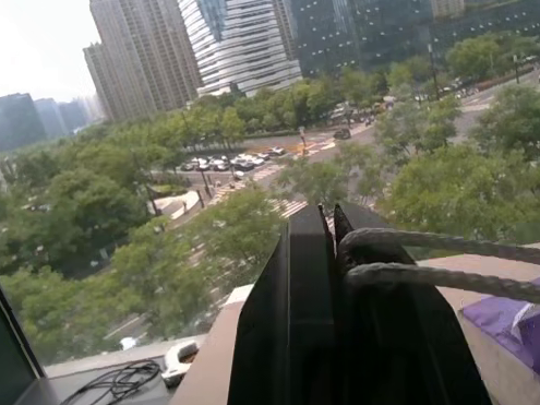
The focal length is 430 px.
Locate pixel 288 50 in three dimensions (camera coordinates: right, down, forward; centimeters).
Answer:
(4.0, -32.0, 89.4)

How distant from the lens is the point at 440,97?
2.970 feet

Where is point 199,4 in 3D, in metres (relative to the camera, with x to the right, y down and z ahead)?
(-0.146, -0.408, 0.878)

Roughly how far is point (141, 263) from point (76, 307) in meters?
0.219

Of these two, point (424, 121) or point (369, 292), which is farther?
point (424, 121)

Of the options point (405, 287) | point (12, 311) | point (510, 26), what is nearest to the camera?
point (405, 287)

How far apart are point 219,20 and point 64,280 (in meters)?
0.741

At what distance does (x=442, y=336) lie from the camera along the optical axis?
0.061 meters

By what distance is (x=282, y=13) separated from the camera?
2.857 feet

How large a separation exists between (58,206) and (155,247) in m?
0.247

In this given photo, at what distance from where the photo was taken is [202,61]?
0.920 metres

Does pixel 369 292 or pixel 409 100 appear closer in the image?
pixel 369 292

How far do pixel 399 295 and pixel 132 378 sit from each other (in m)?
1.151

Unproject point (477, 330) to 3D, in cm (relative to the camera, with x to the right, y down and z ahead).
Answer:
(15.3, 9.5, 31.2)

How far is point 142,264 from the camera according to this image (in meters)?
1.083

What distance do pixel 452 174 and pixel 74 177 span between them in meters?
0.871

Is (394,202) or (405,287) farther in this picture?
(394,202)

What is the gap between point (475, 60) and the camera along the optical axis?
86.6 cm

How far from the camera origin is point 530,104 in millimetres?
886

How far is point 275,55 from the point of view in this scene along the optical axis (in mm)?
898

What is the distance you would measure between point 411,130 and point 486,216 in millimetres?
265

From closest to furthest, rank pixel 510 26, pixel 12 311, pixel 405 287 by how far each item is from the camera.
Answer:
pixel 405 287, pixel 510 26, pixel 12 311

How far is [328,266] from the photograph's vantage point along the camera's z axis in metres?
0.069
